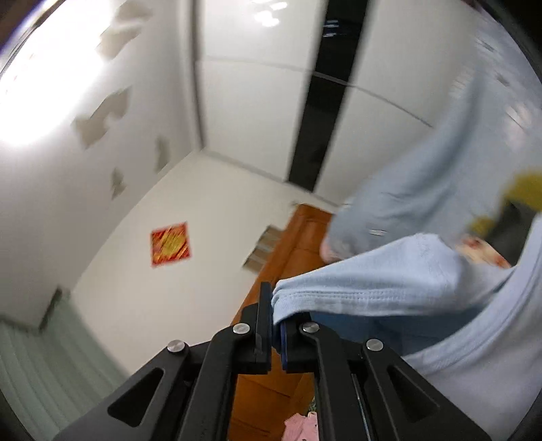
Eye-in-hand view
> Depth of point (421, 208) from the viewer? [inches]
26.1in, roughly.
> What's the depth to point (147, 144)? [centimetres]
Around 148.4cm.
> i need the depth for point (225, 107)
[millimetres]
That's 1659mm.
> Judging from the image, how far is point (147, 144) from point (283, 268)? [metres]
Just about 1.557m.
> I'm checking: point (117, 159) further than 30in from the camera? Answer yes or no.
yes
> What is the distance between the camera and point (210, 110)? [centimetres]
The camera is 174.7cm from point (210, 110).
